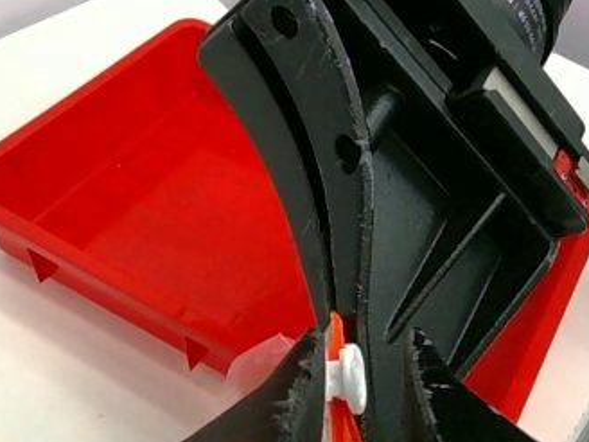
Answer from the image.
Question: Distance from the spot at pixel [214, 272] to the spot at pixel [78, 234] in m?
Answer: about 0.118m

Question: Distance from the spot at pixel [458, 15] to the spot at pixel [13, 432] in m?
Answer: about 0.428m

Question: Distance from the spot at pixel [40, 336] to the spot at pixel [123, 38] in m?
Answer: about 0.376m

